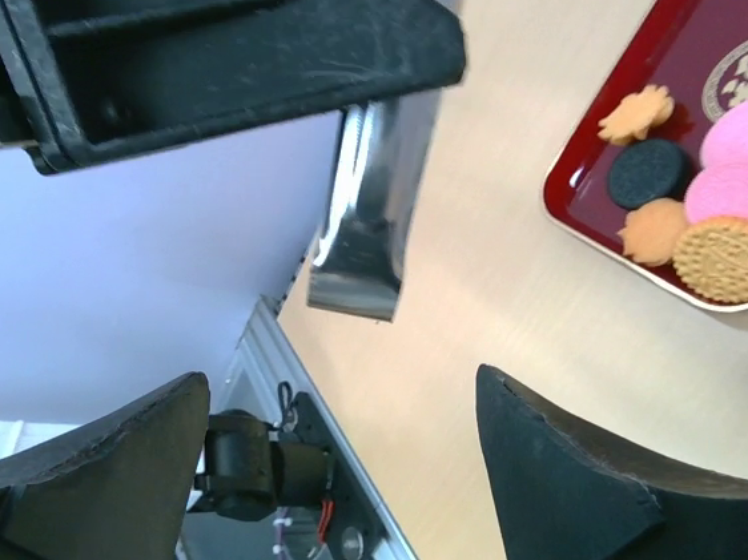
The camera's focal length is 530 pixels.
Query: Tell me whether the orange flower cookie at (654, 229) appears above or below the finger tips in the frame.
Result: above
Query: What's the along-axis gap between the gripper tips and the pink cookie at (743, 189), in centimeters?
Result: 13.3
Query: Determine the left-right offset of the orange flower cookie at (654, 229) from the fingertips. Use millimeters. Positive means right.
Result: +176
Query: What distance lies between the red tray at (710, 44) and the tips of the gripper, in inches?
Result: 13.0
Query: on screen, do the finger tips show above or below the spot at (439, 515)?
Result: above
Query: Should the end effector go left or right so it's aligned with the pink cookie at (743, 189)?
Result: right
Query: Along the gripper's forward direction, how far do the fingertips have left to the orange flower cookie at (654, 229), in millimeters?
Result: 148
